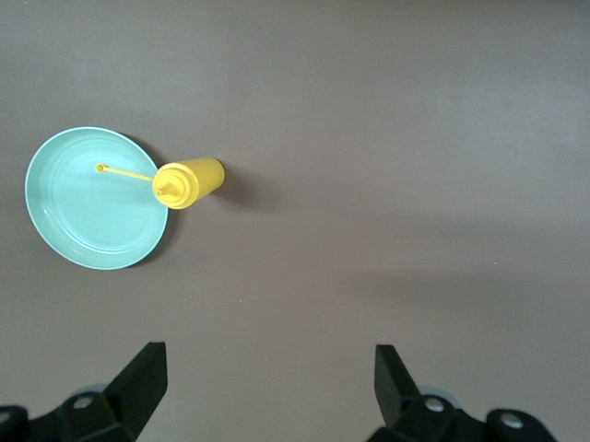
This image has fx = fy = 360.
- sensor-to-pixel (478, 413) distance: 57.1 centimetres
- foreground pick, pixel (238, 322) vs pixel (388, 52): pixel (388, 52)
- farther item, pixel (487, 93) vs pixel (311, 395): pixel (311, 395)
- pixel (204, 234) camera range: 51.6 centimetres
- true distance pixel (388, 52) to pixel (66, 252): 52.1 centimetres
- pixel (311, 395) distance from pixel (238, 322): 17.0 centimetres
- pixel (66, 252) depth: 50.4 centimetres
